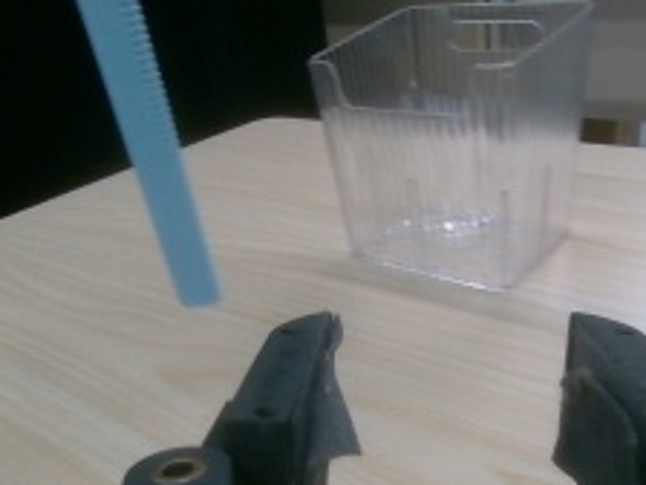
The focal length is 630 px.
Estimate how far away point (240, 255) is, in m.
0.365
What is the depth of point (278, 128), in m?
0.580
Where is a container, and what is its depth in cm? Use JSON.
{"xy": [402, 85], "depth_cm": 34.4}
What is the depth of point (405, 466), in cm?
21.4
